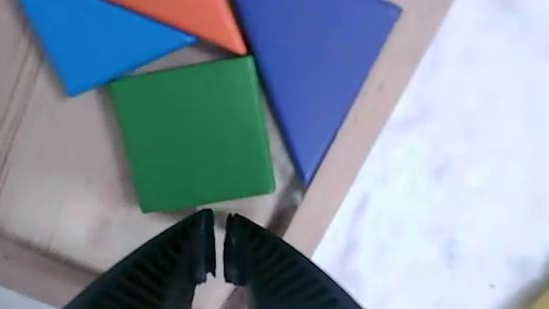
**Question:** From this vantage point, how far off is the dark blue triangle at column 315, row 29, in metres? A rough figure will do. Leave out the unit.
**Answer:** 0.10

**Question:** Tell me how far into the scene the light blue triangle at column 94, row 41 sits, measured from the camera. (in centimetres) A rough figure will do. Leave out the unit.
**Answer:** 10

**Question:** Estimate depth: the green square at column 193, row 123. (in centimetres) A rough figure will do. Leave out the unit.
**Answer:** 11

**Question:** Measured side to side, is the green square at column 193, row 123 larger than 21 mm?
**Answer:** Yes.

